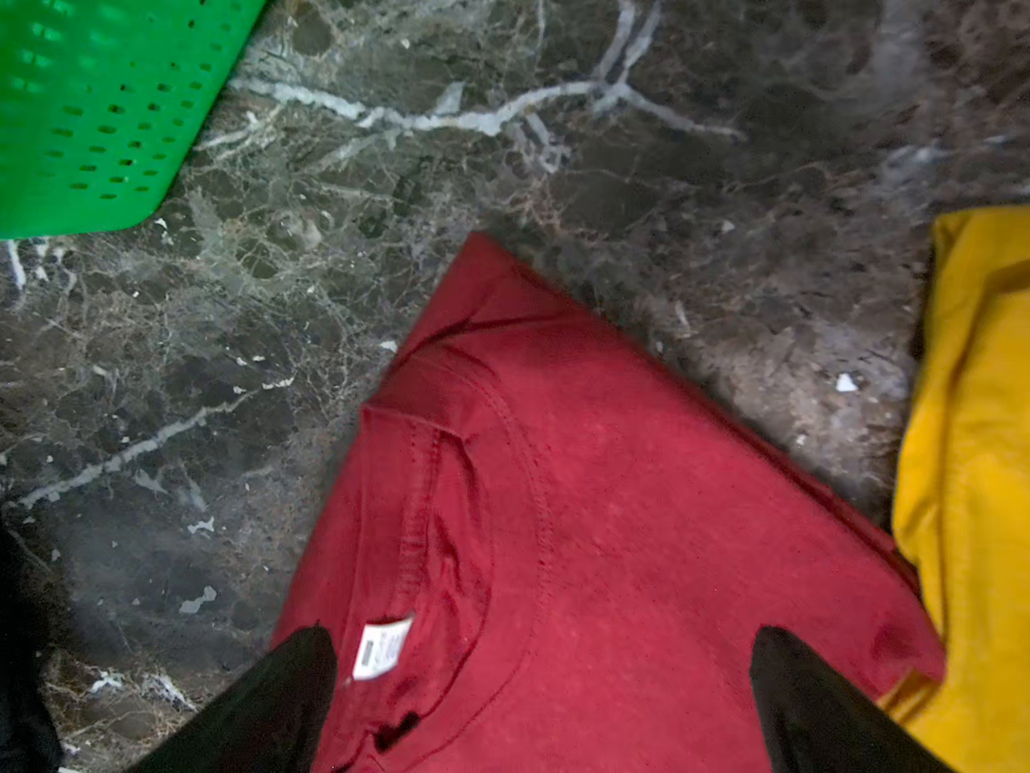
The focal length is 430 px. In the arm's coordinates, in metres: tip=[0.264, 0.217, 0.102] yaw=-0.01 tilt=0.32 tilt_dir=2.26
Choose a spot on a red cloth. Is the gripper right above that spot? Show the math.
Red cloth: pixel (587, 533)
Spot straight below the gripper: (579, 493)
Offset right in the image ≈ 0.004 m
Offset up in the image ≈ -0.015 m
Image right, in the arm's axes = (cos(yaw), sin(yaw)) = (cos(-0.01), sin(-0.01)) = (1.000, -0.010)
Image up, in the arm's axes = (-sin(yaw), cos(yaw)) = (0.010, 1.000)
Move = offset right · image right + offset up · image up = 0.004 · (1.000, -0.010) + (-0.015) · (0.010, 1.000) = (0.004, -0.015) m
Target = tip + move = (0.264, 0.217) + (0.004, -0.015) = (0.268, 0.202) m
Distance to move = √(0.004² + (-0.015)²) = 0.016 m
Lined up (within 0.02 m)? 0.016 < 0.02, so yes
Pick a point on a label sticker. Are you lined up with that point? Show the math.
Label sticker: pixel (381, 645)
Spot straight below the gripper: (579, 493)
Offset right in the image ≈ -0.074 m
Offset up in the image ≈ -0.058 m
Image right, in the arm's axes = (cos(yaw), sin(yaw)) = (cos(-0.01), sin(-0.01)) = (1.000, -0.010)
Image up, in the arm's axes = (-sin(yaw), cos(yaw)) = (0.010, 1.000)
Move = offset right · image right + offset up · image up = -0.074 · (1.000, -0.010) + (-0.058) · (0.010, 1.000) = (-0.075, -0.057) m
Target = tip + move = (0.264, 0.217) + (-0.075, -0.057) = (0.189, 0.160) m
Distance to move = √((-0.075)² + (-0.057)²) = 0.094 m
Lined up (within 0.02 m)? 0.094 ≥ 0.02, so no
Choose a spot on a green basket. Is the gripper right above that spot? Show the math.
Green basket: pixel (72, 92)
Spot straight below the gripper: (579, 493)
Offset right in the image ≈ -0.145 m
Offset up in the image ≈ 0.124 m
Image right, in the arm's axes = (cos(yaw), sin(yaw)) = (cos(-0.01), sin(-0.01)) = (1.000, -0.010)
Image up, in the arm's axes = (-sin(yaw), cos(yaw)) = (0.010, 1.000)
Move = offset right · image right + offset up · image up = -0.145 · (1.000, -0.010) + 0.124 · (0.010, 1.000) = (-0.144, 0.125) m
Target = tip + move = (0.264, 0.217) + (-0.144, 0.125) = (0.120, 0.342) m
Distance to move = √((-0.144)² + 0.125²) = 0.191 m
Lined up (within 0.02 m)? 0.191 ≥ 0.02, so no
